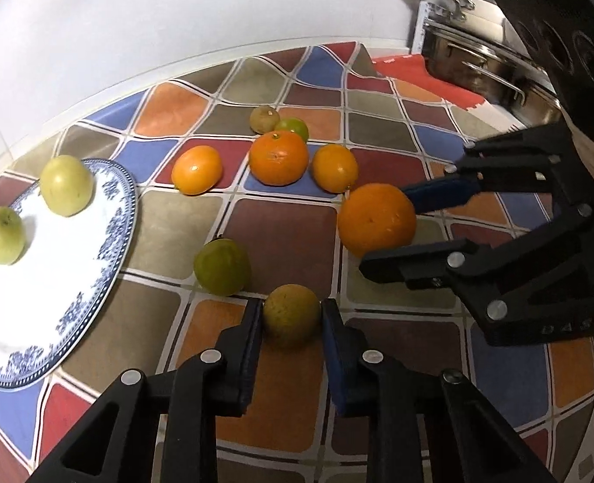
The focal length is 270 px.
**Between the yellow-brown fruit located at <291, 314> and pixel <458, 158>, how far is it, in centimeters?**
Close to 24.0cm.

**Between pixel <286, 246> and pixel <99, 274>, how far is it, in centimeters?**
Close to 11.5cm.

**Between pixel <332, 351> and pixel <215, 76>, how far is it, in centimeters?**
Close to 30.1cm.

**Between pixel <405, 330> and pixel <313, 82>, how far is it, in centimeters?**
Close to 33.6cm.

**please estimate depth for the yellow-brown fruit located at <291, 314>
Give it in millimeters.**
Estimated at 106mm.

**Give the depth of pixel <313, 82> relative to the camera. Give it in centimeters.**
Around 32.6cm.

